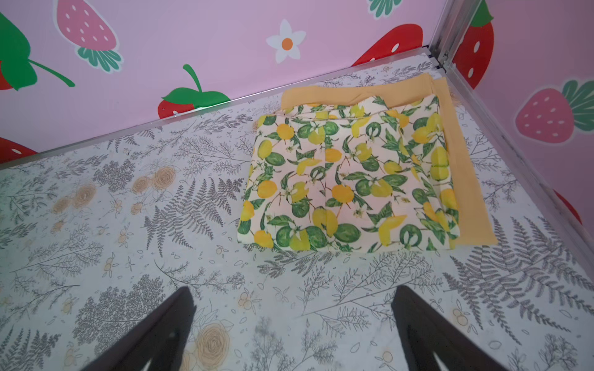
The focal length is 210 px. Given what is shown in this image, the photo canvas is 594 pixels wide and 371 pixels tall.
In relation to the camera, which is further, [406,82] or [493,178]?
[406,82]

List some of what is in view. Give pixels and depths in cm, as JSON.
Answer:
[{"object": "yellow skirt", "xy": [471, 192], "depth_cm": 24.3}, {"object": "lemon skirt", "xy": [350, 180], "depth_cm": 23.5}]

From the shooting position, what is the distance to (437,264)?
226 mm

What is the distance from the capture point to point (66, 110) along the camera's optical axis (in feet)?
1.267

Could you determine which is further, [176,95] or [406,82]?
[176,95]

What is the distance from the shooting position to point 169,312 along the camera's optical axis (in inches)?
3.13

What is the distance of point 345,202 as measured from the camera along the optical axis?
0.712ft

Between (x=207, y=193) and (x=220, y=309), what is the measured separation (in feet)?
0.491

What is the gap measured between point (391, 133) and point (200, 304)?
0.300m

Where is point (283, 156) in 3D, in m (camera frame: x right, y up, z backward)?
(-0.012, 0.029, -0.257)

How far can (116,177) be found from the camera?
14.21 inches

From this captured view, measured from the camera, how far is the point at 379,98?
0.280 m

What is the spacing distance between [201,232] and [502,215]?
0.370 metres

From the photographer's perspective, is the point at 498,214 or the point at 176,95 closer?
the point at 498,214

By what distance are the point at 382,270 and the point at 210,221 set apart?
8.99 inches

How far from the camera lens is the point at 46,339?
0.858ft

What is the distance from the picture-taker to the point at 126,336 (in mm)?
67

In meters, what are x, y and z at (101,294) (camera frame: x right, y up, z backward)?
(-0.254, -0.139, -0.275)
